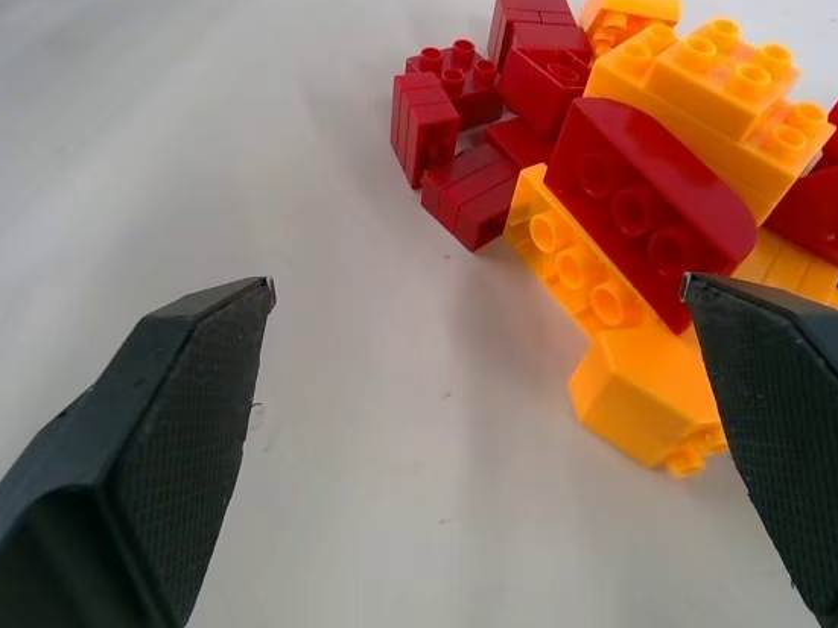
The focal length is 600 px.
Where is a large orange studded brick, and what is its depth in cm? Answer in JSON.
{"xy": [711, 87], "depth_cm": 13.9}
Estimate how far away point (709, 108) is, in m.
0.141
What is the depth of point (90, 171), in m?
0.189
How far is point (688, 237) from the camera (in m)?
0.127
